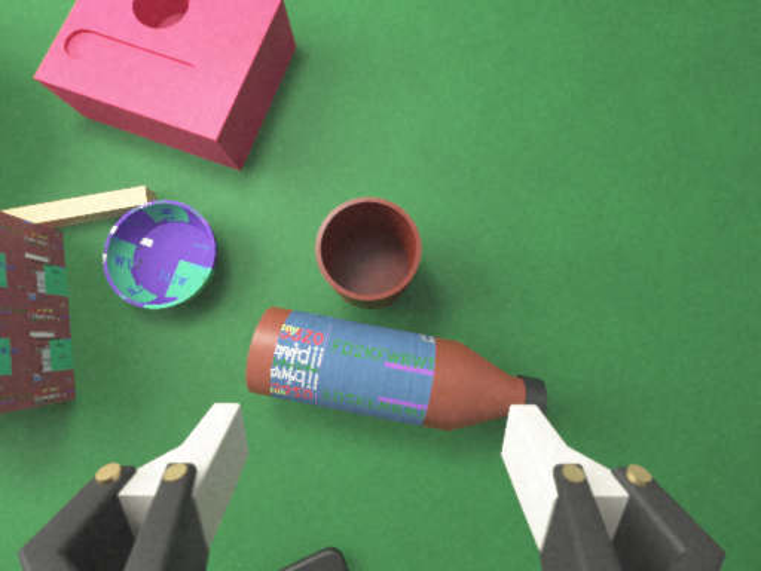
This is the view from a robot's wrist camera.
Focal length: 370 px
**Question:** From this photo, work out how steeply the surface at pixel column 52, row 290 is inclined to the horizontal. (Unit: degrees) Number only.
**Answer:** 90

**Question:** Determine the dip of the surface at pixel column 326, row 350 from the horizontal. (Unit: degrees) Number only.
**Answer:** 17

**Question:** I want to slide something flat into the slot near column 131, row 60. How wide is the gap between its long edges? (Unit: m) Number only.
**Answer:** 0.025

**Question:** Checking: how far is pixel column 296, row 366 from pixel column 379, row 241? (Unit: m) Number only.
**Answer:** 0.114

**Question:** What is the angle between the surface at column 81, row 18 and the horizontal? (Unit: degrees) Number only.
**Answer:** 0

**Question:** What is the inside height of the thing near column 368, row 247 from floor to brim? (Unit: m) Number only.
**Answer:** 0.054

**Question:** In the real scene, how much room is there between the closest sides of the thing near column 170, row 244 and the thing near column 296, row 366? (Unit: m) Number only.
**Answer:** 0.055

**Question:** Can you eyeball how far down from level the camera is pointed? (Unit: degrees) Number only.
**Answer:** 81

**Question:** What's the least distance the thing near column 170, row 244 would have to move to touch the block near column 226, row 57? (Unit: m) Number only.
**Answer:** 0.045

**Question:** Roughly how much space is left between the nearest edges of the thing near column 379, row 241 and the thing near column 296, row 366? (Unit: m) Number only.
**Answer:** 0.012

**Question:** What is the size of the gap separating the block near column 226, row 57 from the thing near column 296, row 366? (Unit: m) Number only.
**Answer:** 0.120

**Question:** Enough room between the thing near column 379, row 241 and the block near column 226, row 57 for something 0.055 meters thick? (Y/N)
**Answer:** Y.

